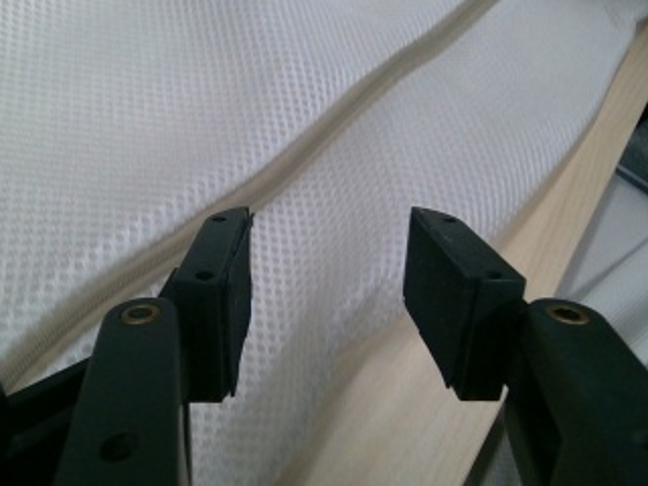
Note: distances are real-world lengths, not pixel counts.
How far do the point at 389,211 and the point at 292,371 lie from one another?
73 millimetres

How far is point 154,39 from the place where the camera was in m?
0.18

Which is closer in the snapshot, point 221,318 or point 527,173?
point 221,318

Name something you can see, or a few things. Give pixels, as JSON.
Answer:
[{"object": "mesh", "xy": [77, 152]}]

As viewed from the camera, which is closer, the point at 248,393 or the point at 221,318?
the point at 221,318

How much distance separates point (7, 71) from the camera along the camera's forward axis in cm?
15.8

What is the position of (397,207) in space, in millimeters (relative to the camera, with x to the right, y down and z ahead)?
(29, -14, 175)

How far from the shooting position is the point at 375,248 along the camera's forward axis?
0.16 metres

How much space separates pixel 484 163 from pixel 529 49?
0.10m

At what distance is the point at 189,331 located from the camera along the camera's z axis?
76mm

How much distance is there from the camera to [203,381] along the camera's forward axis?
0.08 metres

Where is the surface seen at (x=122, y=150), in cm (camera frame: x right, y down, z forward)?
(-7.4, -3.4, 15.6)

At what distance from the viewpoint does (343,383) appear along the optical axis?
0.467 ft

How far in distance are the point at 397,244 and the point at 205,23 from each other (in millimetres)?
128

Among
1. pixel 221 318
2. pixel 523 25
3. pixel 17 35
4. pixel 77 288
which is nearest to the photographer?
pixel 221 318

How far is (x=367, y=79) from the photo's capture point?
192 mm

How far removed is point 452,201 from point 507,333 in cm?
10.9

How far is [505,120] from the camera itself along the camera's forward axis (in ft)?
0.70
